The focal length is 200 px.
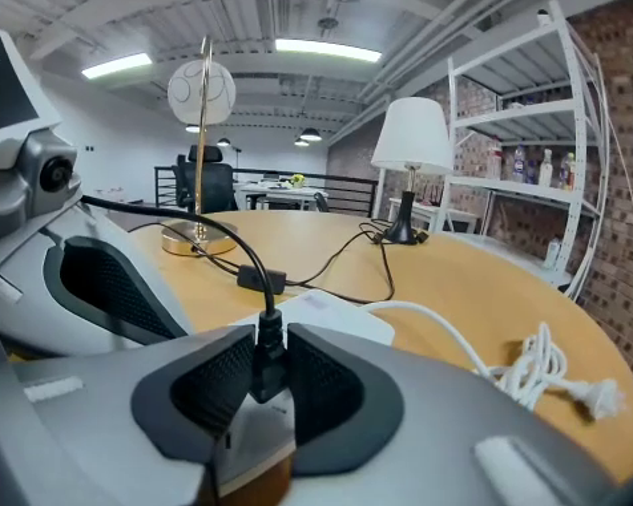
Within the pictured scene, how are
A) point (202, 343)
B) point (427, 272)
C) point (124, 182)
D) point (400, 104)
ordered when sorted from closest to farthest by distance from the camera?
1. point (202, 343)
2. point (427, 272)
3. point (400, 104)
4. point (124, 182)

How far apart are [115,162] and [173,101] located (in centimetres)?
452.5

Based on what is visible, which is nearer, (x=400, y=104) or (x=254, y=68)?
(x=400, y=104)

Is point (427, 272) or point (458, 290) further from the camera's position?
point (427, 272)

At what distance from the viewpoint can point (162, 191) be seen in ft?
10.308

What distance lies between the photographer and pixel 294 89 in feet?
10.204

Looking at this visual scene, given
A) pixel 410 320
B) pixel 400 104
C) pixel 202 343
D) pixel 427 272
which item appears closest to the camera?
pixel 202 343

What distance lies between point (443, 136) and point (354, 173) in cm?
437.7

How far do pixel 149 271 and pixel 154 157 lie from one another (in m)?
5.476

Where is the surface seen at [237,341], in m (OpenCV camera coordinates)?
(-0.034, 0.041, 0.083)

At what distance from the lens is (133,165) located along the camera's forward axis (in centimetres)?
292.3

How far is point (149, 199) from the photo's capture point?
3575 millimetres

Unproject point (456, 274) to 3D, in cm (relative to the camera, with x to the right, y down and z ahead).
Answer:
(26.1, 4.4, 34.9)

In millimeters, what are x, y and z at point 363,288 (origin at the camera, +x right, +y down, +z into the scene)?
(62, 47, 266)

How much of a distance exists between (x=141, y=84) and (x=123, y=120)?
85.3 cm

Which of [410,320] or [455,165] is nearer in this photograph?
[410,320]

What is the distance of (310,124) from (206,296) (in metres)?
5.300

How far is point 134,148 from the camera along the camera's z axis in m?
2.825

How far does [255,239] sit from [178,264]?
175 mm

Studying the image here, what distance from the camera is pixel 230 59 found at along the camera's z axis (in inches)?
76.53

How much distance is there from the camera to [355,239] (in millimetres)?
480

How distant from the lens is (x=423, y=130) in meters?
0.371

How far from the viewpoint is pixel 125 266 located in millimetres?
75
